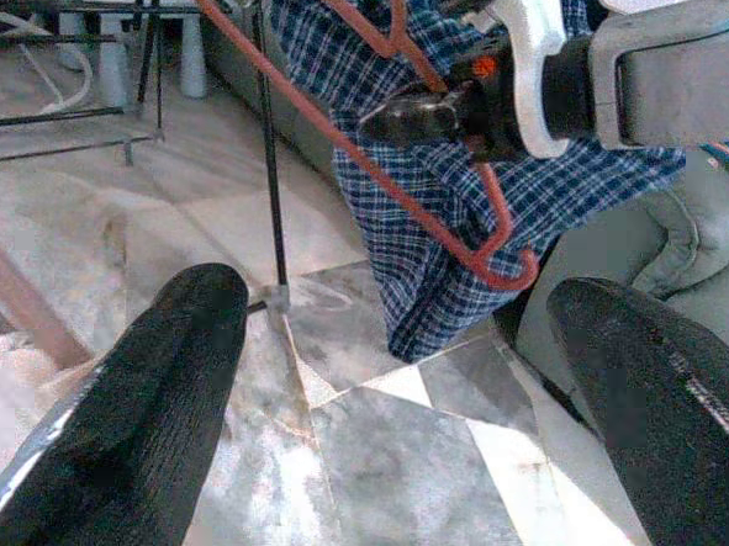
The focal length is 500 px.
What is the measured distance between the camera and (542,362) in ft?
3.48

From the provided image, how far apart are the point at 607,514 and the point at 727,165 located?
665 millimetres

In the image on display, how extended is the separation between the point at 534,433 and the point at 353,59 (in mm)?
862

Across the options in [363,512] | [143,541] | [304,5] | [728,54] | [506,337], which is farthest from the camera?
[506,337]

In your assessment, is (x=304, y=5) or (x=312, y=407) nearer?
(x=304, y=5)

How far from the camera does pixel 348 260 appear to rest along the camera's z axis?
3.890 ft

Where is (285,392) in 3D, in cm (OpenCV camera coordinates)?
(-14.5, 22.1, 91.7)

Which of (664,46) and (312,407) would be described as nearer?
(664,46)

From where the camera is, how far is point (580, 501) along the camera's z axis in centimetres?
94.3

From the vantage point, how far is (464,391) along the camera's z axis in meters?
1.03

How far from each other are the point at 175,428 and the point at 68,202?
115.9 centimetres

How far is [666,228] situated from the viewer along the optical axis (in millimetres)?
805

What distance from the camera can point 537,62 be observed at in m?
0.23

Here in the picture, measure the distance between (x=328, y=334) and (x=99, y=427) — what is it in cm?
97.5

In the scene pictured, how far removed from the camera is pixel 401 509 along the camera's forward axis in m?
0.84

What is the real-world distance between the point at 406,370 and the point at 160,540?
0.98m

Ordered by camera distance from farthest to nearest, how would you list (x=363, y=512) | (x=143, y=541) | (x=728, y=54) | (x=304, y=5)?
(x=363, y=512) → (x=304, y=5) → (x=728, y=54) → (x=143, y=541)

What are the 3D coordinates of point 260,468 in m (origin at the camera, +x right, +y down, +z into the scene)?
(-0.171, 0.323, 0.820)

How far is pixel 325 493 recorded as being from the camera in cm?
82.3

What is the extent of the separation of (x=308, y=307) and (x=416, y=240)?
0.56 meters

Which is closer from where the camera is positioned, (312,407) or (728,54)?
(728,54)

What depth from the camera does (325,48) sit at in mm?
431

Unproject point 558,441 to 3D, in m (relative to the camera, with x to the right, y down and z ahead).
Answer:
(0.400, 0.350, 1.019)
